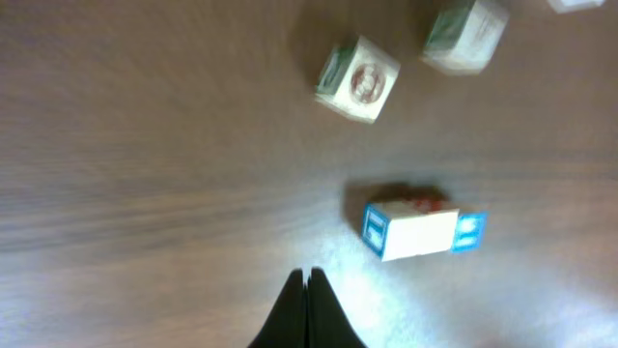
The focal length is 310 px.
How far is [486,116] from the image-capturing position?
265mm

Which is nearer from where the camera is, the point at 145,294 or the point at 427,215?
the point at 145,294

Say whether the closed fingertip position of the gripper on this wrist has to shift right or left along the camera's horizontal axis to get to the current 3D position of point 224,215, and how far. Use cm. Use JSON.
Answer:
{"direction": "left", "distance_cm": 5.4}

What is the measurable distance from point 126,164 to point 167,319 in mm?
109

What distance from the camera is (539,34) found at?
262 mm

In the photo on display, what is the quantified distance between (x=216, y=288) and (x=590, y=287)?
49.9 centimetres

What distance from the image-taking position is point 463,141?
0.26m

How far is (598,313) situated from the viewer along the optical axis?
45.5 centimetres

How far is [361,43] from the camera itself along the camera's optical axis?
0.21 metres

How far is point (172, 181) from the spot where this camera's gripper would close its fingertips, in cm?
12.5

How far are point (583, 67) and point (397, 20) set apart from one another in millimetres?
217

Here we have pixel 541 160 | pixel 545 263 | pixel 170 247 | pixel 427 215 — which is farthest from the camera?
pixel 545 263

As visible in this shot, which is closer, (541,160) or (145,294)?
(145,294)

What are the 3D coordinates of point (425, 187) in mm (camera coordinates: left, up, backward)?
(-97, -10, -262)

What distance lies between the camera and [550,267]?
372 millimetres

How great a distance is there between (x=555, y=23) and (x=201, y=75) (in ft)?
0.97

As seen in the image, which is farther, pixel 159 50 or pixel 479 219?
pixel 479 219

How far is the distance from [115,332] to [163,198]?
9.5 centimetres

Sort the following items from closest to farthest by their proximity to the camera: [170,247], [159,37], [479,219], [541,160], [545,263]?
1. [159,37]
2. [170,247]
3. [479,219]
4. [541,160]
5. [545,263]

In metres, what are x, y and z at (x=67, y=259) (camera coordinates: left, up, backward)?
(0.138, -0.048, -0.177)

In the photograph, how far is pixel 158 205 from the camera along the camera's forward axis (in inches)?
7.37

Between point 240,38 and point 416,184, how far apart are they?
0.17 m

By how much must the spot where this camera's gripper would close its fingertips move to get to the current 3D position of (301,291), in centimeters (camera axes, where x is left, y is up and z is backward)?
(0.1, 0.5, 1.7)

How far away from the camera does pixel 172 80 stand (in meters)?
0.17

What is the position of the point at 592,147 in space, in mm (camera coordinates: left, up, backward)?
(-306, 29, -335)

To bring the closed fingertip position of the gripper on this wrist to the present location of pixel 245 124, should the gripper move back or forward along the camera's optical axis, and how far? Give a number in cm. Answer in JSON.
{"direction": "forward", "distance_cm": 9.8}

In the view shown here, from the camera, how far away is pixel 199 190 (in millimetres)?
194
